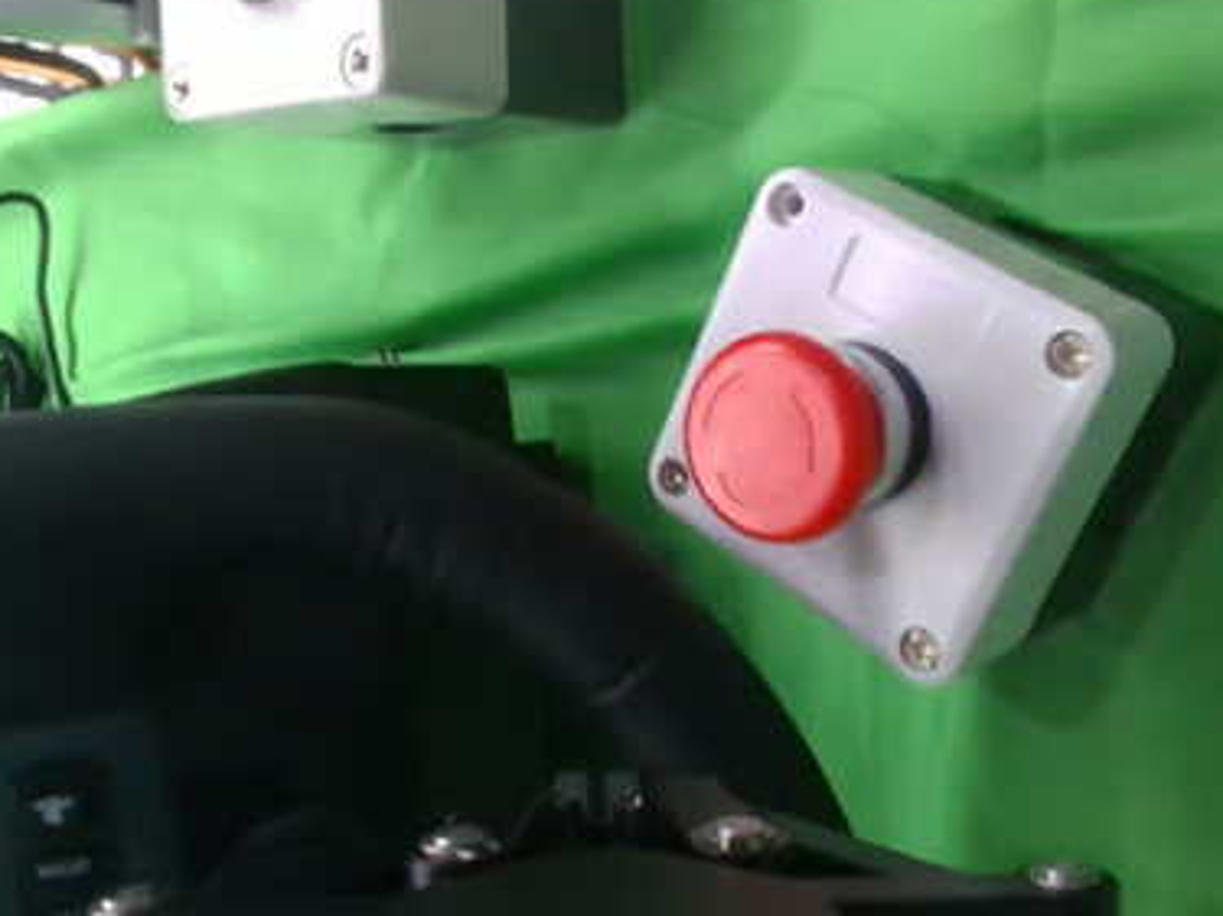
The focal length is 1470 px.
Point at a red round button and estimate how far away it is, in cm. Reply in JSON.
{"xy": [784, 409], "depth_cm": 22.9}
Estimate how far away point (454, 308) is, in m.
0.382
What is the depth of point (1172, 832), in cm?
29.1
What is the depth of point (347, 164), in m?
0.414
